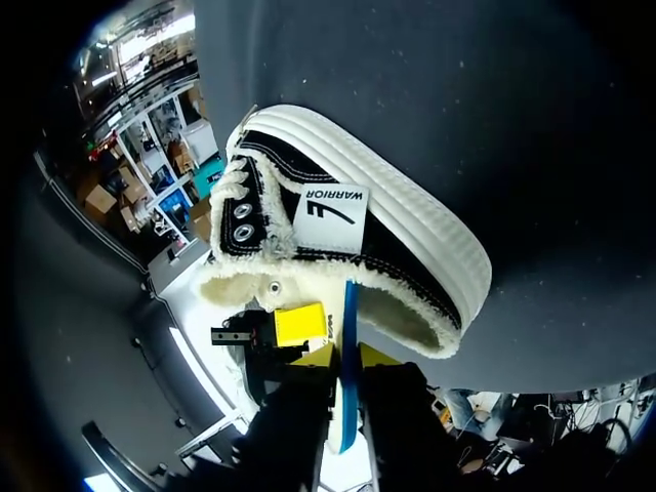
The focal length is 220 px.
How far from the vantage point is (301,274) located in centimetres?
9.3

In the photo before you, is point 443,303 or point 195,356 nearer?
point 443,303

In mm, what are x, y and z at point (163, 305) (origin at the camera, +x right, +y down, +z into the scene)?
(-3133, 770, 2749)

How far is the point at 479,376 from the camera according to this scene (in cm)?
16.4

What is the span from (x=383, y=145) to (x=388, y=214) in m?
0.045

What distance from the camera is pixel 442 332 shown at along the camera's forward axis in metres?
0.091

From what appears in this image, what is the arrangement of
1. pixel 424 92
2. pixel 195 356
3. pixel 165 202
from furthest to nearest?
pixel 195 356 > pixel 165 202 > pixel 424 92

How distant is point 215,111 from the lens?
284mm

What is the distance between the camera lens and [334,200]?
10.2 centimetres

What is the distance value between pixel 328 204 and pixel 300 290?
78 millimetres

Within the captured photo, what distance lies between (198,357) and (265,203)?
3.696m

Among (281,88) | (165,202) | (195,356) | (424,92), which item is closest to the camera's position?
(424,92)

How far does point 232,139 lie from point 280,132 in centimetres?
6.6

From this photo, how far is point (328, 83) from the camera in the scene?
100mm

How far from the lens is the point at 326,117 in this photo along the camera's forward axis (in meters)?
0.124

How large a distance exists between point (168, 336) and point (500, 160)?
3.574 metres

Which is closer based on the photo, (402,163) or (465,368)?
(402,163)

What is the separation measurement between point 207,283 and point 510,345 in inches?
8.24

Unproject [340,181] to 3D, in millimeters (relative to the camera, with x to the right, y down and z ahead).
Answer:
(-1, -42, 107)

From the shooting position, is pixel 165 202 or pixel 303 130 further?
pixel 165 202

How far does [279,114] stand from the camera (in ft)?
0.424

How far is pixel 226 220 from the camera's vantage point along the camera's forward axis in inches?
4.21

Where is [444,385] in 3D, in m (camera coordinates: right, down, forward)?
(0.146, 0.178, 0.248)
